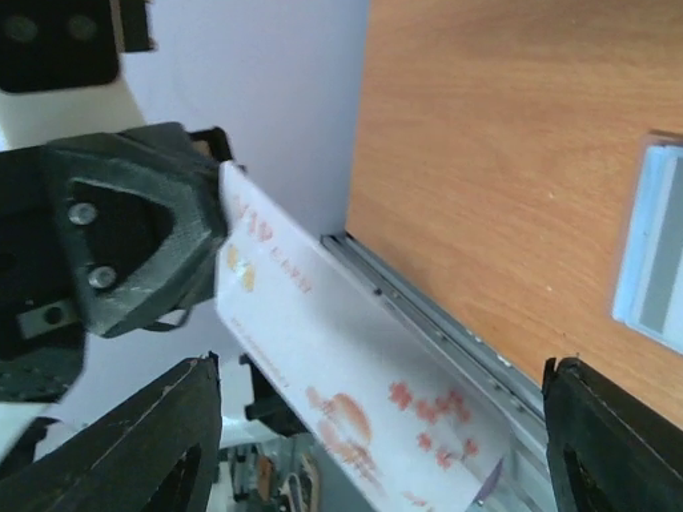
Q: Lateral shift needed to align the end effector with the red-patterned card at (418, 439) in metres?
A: 0.007 m to the right to line up with the red-patterned card at (418, 439).
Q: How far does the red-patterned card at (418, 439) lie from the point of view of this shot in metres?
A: Its depth is about 0.098 m.
